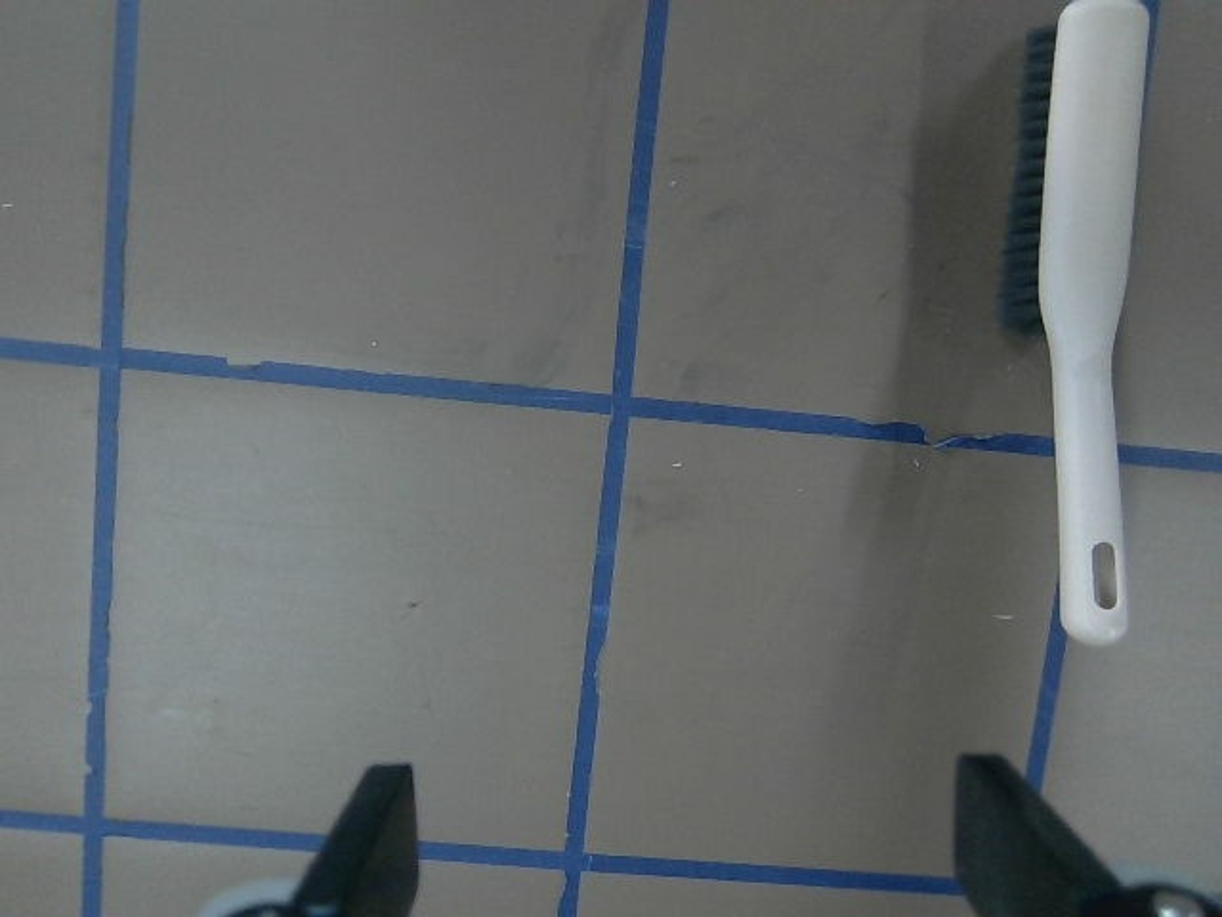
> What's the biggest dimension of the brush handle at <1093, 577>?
12.2 cm
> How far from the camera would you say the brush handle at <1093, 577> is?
36.9 cm
